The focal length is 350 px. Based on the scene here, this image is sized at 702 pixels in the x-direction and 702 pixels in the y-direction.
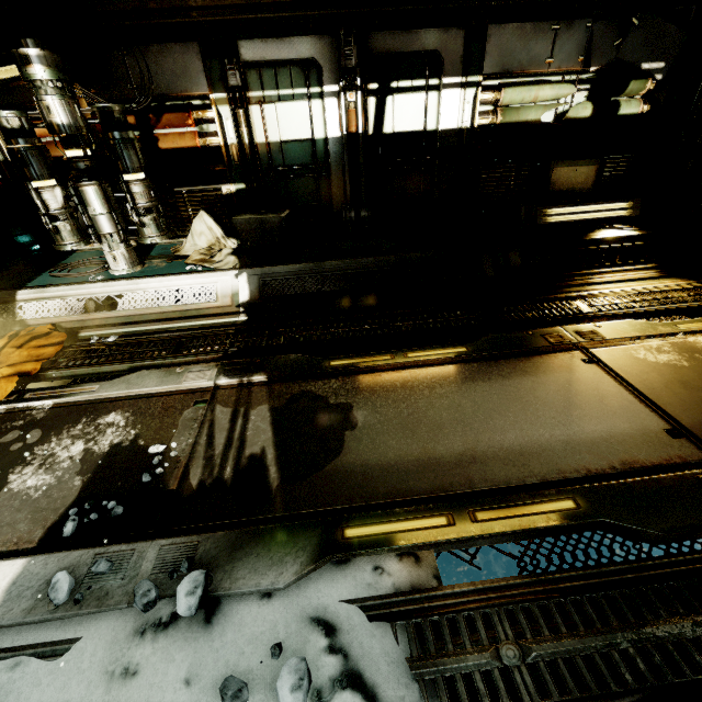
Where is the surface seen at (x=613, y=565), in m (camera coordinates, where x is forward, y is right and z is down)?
(1.79, 1.34, 1.09)

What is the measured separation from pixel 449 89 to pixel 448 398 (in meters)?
5.08

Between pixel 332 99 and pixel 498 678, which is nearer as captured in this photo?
pixel 498 678

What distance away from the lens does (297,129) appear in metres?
5.49

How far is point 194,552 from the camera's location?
6.44 ft

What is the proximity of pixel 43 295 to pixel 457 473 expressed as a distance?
17.9ft

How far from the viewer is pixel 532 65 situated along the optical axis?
17.5ft

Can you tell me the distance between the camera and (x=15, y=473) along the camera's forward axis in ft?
8.45

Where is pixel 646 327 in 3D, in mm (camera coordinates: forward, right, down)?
(3650, 3074, -245)

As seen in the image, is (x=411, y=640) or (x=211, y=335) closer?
(x=411, y=640)

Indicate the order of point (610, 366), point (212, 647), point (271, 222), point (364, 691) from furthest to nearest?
point (271, 222)
point (610, 366)
point (212, 647)
point (364, 691)

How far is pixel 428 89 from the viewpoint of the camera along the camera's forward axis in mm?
5379

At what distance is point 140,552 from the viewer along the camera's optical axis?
198 centimetres

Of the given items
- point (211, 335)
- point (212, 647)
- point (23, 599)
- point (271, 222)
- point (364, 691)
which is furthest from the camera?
point (271, 222)

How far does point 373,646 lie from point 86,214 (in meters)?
5.40

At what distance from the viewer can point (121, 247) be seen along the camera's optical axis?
474 centimetres

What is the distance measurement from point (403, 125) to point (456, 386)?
464 centimetres

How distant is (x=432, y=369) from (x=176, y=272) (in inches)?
145

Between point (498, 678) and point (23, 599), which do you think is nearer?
point (498, 678)

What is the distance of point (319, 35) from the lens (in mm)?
4906

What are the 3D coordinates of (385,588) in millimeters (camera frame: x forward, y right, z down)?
(1771, 174, 1198)

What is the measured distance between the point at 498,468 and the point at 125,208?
219 inches

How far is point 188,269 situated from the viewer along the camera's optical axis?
4.87m
